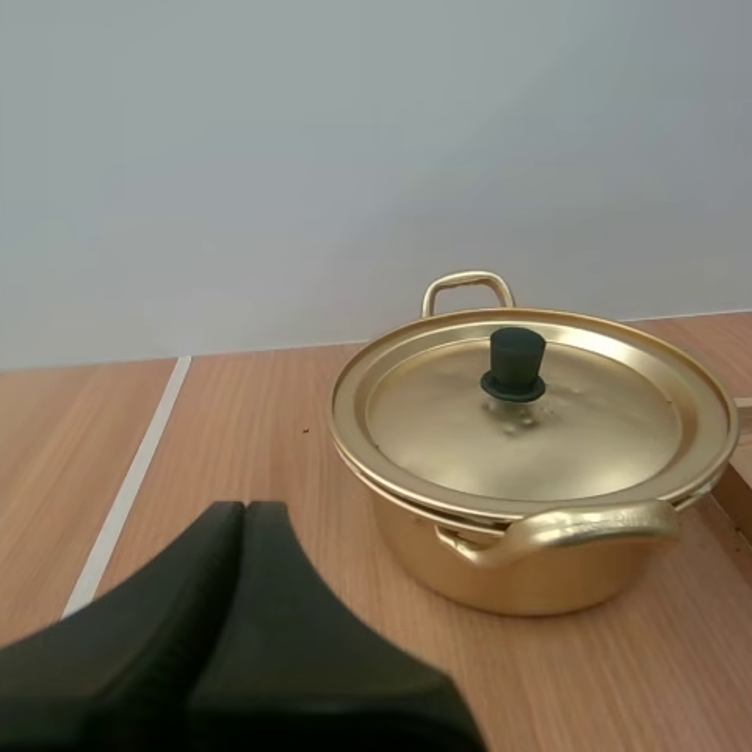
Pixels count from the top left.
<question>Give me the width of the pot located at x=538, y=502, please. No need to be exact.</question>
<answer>6 inches</answer>
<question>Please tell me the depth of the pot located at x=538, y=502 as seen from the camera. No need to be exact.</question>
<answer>8 inches</answer>
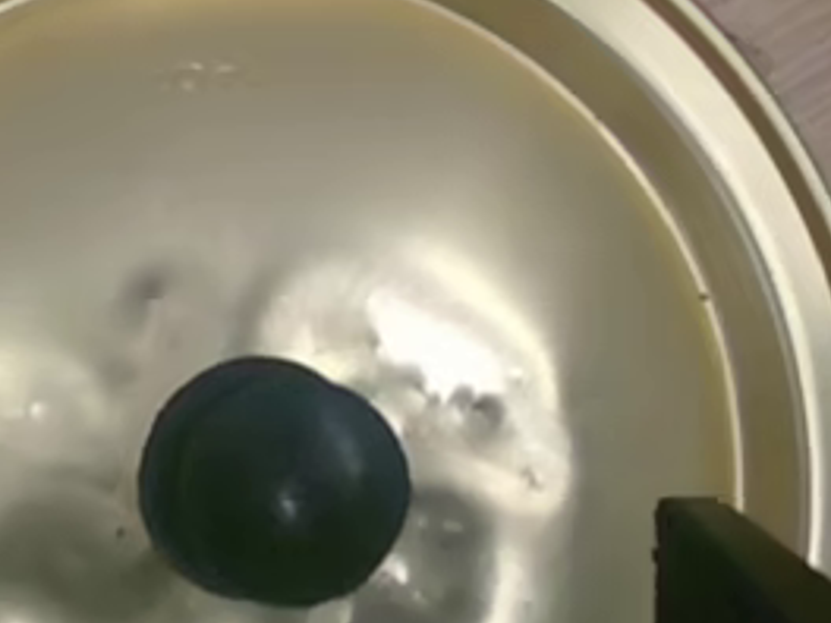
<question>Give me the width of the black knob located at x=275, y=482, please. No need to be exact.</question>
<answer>1 inch</answer>
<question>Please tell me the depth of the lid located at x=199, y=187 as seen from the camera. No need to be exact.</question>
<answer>6 inches</answer>
